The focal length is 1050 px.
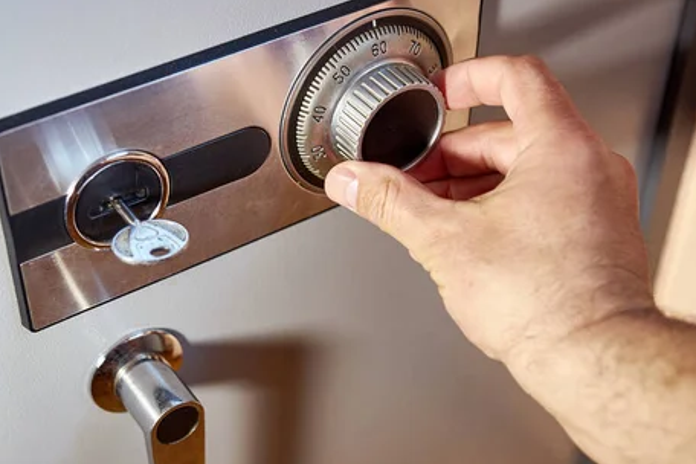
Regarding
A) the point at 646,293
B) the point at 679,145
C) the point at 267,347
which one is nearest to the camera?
the point at 646,293

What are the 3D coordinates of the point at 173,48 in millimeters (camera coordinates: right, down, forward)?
(-78, -82, 471)

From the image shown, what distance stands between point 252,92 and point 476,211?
12 cm

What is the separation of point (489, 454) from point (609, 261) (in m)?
0.42

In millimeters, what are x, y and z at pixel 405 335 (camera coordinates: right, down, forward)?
(38, 69, 707)

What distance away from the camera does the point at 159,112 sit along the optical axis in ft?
1.56

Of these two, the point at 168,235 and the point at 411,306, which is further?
the point at 411,306

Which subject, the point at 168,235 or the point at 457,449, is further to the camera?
the point at 457,449

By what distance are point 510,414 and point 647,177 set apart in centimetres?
22

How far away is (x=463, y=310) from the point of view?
1.63ft

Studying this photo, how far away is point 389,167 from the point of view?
0.51m

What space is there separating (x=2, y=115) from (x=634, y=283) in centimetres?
29

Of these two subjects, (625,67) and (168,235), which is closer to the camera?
(168,235)

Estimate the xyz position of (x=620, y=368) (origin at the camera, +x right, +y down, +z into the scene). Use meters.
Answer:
(0.12, 0.06, 0.47)

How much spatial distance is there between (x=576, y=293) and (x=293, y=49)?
173 millimetres

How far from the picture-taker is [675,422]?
1.54 feet

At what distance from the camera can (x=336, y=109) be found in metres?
0.53

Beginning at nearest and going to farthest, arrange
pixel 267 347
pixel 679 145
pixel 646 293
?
pixel 646 293, pixel 267 347, pixel 679 145

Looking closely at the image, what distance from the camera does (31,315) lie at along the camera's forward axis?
492 millimetres

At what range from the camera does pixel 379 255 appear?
2.12 ft

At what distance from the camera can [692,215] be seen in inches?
31.6

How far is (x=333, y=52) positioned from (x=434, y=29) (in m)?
0.06

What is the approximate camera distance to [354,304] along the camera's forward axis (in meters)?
0.66
